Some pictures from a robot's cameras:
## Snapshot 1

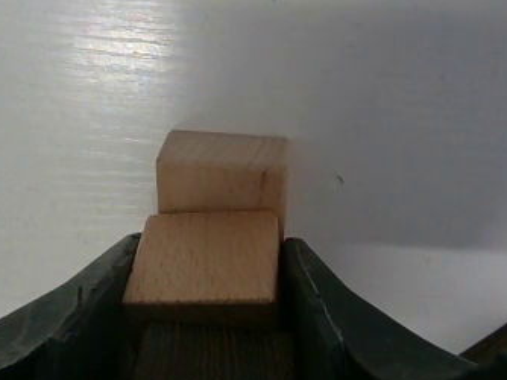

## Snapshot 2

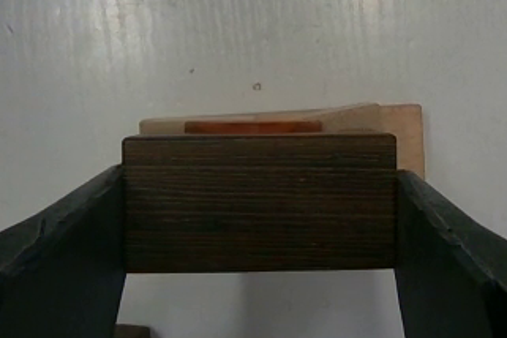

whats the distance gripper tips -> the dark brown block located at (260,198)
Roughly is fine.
About 14 mm
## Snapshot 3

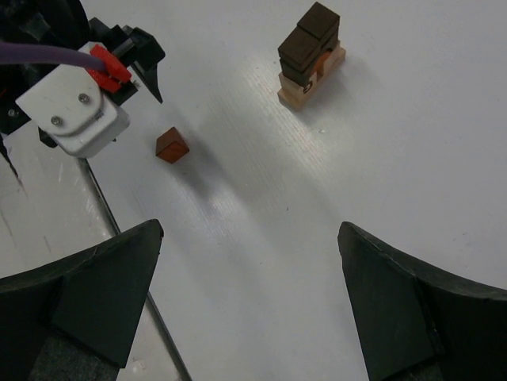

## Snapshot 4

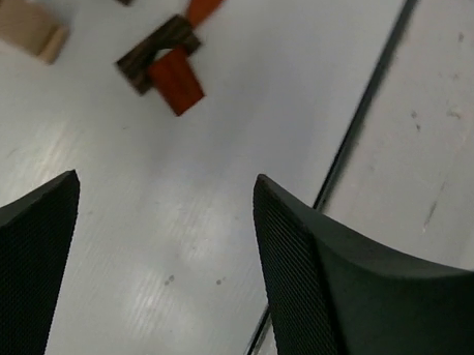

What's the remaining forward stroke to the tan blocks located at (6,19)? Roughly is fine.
About 140 mm
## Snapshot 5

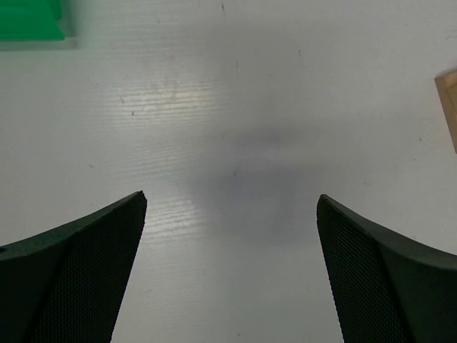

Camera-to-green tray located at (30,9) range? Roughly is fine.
About 224 mm
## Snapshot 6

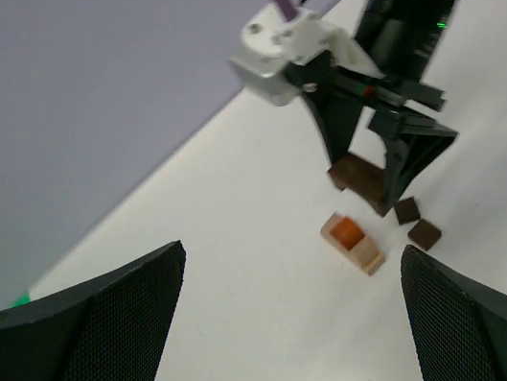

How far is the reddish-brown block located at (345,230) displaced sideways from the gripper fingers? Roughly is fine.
Right: 51 mm
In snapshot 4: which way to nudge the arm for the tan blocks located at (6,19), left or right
Left
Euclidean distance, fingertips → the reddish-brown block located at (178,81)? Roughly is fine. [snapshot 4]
About 159 mm
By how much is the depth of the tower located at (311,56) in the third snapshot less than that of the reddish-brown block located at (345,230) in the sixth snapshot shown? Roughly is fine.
155 mm
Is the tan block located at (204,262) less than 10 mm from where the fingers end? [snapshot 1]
No
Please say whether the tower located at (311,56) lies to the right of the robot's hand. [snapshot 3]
Yes
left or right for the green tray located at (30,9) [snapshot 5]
Left
